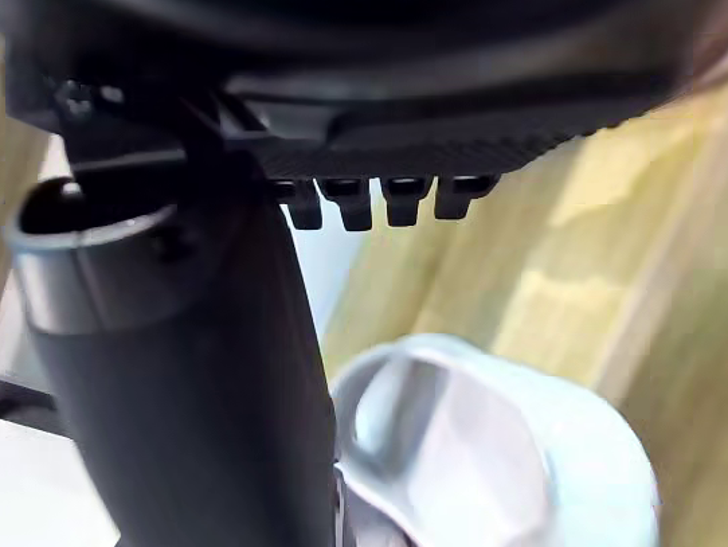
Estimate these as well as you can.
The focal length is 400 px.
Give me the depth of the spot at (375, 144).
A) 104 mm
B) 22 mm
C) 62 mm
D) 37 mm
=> C
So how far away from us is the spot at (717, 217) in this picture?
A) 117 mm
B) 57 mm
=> A
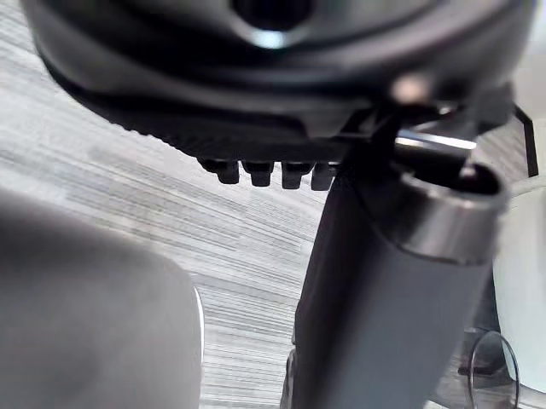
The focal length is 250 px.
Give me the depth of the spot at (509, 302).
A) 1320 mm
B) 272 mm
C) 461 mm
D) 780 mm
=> D
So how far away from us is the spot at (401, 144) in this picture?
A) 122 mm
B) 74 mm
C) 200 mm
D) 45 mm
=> D
